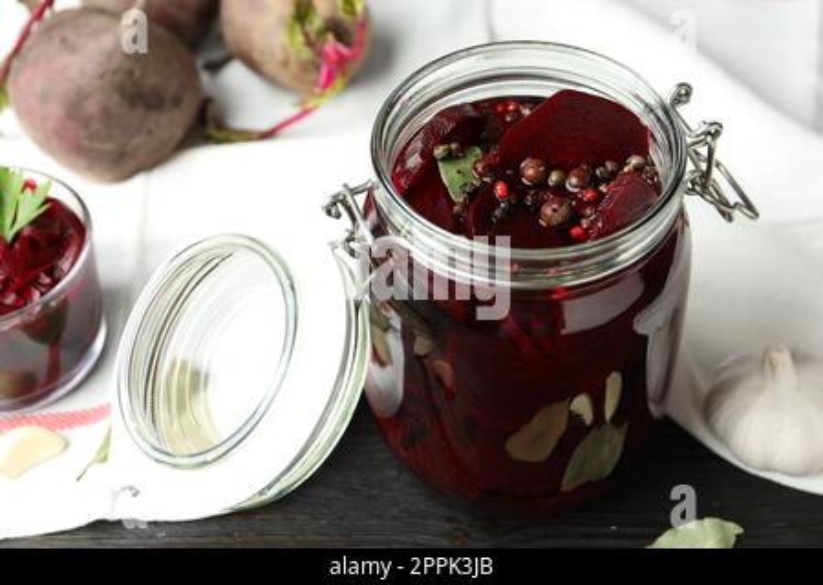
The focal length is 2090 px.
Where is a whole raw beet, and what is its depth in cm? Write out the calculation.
Location: (103, 94)
Endpoints: (13, 68), (192, 121)
Apparent size = sqrt((192 - 13)^2 + (121 - 68)^2) = 187 px
Real size: about 7.3 cm
Depth = focal length * real size / apparent size = 2090 * 7.3 / 187 = 81.6 cm
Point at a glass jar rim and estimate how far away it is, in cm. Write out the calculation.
Location: (558, 253)
Endpoints: (372, 139), (683, 183)
Apparent size = sqrt((683 - 372)^2 + (183 - 139)^2) = 314 px
Real size: about 9.7 cm
Depth = focal length * real size / apparent size = 2090 * 9.7 / 314 = 64.6 cm
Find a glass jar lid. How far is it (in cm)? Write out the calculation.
Location: (236, 373)
Endpoints: (156, 505), (317, 242)
Apparent size = sqrt((317 - 156)^2 + (505 - 242)^2) = 308 px
Real size: about 10.6 cm
Depth = focal length * real size / apparent size = 2090 * 10.6 / 308 = 71.9 cm
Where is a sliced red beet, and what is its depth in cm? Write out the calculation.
Location: (575, 132)
Endpoints: (503, 138), (646, 128)
Apparent size = sqrt((646 - 503)^2 + (138 - 128)^2) = 143 px
Real size: about 4.6 cm
Depth = focal length * real size / apparent size = 2090 * 4.6 / 143 = 67.2 cm
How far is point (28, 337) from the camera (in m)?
0.746
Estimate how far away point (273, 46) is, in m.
0.842
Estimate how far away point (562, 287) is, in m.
0.649
